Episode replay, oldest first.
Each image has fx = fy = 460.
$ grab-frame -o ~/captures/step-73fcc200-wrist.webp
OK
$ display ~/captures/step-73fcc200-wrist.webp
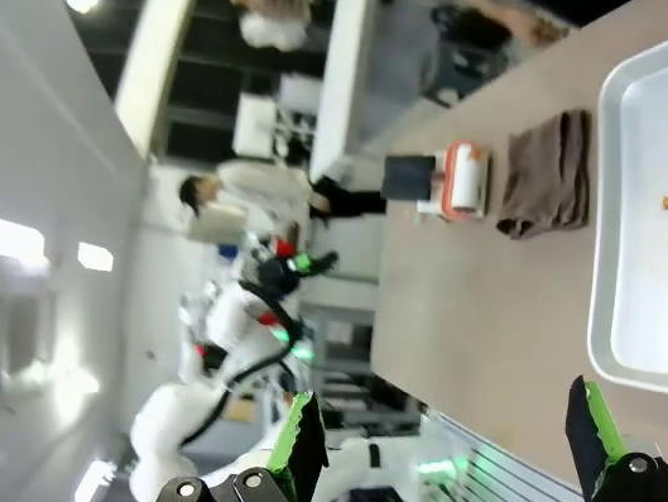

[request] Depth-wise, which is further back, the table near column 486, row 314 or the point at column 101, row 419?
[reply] the point at column 101, row 419
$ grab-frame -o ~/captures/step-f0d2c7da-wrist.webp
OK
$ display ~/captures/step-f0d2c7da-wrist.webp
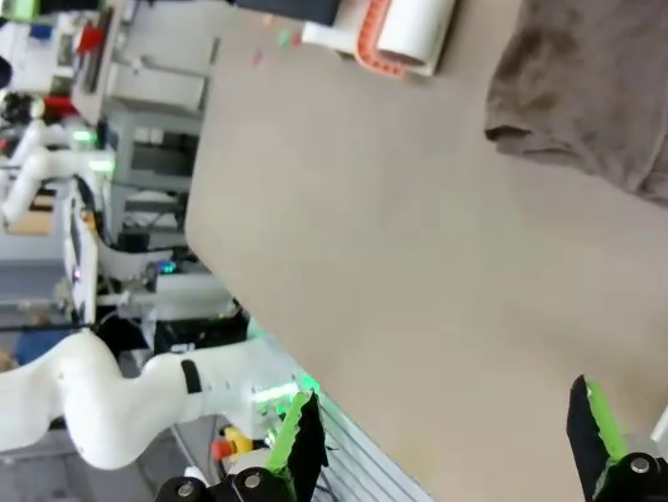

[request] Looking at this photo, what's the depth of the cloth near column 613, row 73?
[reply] 24 cm
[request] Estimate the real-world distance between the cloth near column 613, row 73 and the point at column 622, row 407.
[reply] 22 cm
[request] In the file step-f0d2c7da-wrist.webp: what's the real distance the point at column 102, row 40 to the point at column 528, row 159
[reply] 186 cm
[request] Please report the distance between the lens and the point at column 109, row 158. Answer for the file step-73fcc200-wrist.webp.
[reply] 425 cm
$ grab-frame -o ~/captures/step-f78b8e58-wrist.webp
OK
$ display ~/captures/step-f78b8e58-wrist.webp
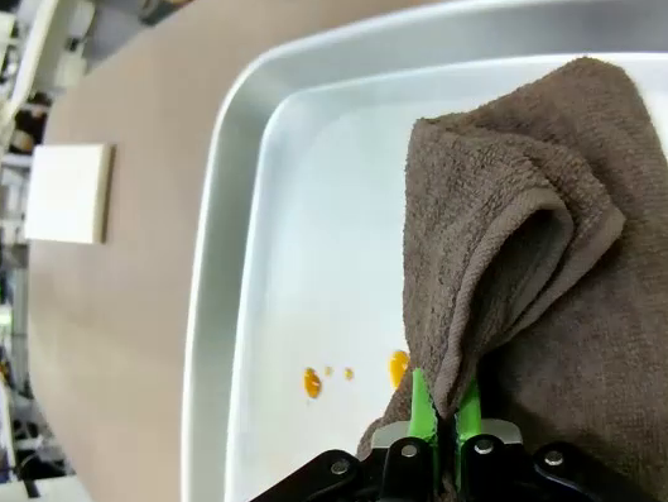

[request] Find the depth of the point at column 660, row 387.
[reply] 10 cm
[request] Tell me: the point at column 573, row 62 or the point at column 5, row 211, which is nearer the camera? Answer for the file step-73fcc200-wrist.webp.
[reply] the point at column 573, row 62
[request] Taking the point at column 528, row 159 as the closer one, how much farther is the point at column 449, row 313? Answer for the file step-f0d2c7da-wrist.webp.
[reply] 5 cm
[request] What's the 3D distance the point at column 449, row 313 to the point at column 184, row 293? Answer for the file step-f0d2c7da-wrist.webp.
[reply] 197 cm
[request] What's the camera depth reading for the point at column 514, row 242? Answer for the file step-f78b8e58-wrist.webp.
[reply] 11 cm
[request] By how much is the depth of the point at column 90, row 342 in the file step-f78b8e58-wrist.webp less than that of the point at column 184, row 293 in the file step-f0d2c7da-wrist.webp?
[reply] 169 cm
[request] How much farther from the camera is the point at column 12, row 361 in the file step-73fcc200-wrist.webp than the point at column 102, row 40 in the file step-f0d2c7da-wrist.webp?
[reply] 79 cm
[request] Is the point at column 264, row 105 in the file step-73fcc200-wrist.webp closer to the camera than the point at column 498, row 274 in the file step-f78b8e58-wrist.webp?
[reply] nope
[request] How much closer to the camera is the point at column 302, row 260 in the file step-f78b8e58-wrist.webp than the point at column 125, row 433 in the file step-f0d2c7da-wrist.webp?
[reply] 30 cm
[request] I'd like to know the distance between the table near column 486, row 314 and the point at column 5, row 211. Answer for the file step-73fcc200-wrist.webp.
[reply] 272 cm
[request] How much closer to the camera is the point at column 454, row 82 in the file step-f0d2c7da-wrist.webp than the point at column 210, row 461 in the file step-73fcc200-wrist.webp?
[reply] 487 cm
